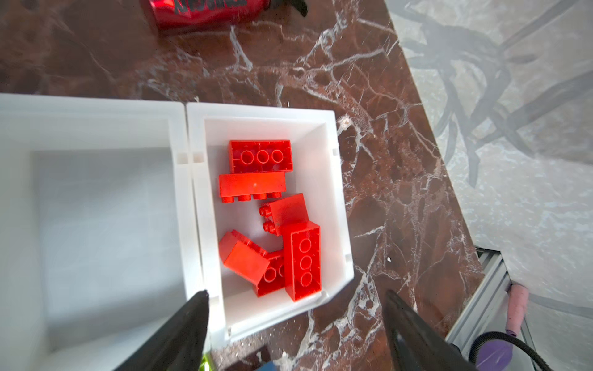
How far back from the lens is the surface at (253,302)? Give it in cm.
20 cm
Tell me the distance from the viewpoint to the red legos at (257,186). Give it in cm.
20 cm
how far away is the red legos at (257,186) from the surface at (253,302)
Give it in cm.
10 cm
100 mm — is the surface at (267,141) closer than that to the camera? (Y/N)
N
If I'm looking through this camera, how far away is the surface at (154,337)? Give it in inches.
3 in
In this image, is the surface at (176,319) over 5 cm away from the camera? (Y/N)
Y
